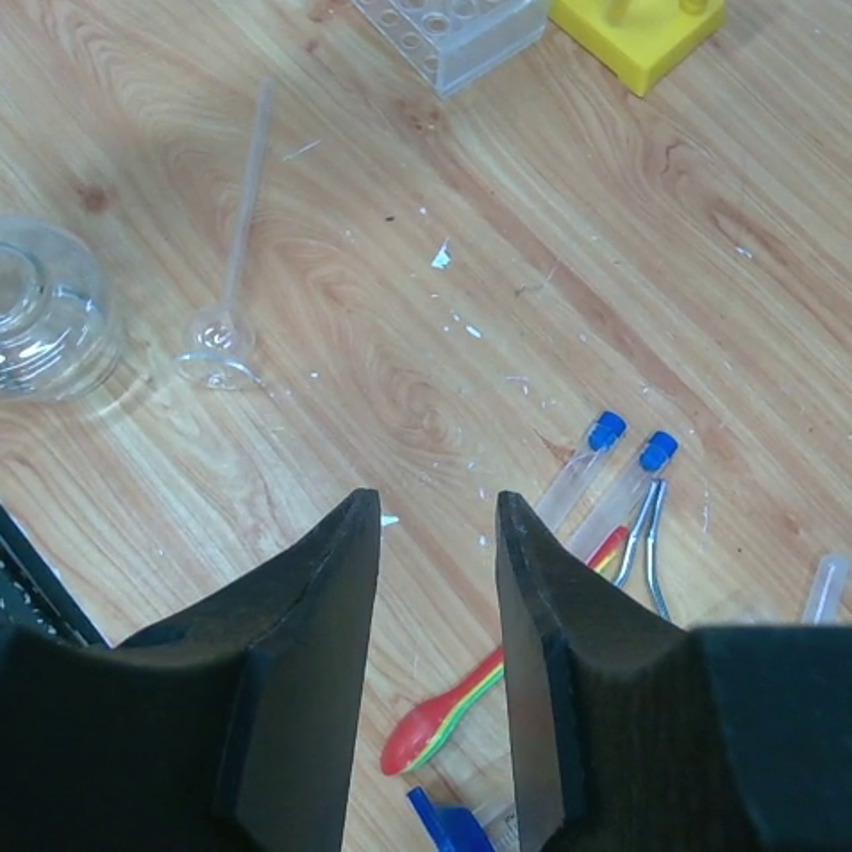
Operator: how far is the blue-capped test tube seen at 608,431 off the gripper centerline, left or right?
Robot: 7.2 cm to the right, more or less.
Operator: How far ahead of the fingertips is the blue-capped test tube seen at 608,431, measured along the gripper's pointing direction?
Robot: About 12.1 cm along the axis.
